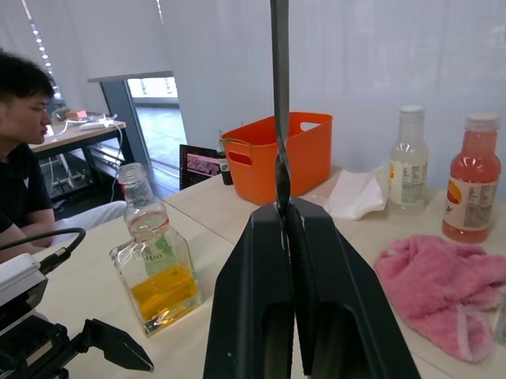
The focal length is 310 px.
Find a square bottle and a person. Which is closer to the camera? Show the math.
Square bottle: at (158, 272), depth ≈ 38.6 cm
Person: at (24, 158), depth ≈ 103.5 cm
Depths: 38.6 < 103.5
Closer: square bottle
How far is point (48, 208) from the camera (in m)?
1.105
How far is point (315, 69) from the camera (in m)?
0.920
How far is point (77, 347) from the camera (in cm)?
25.3
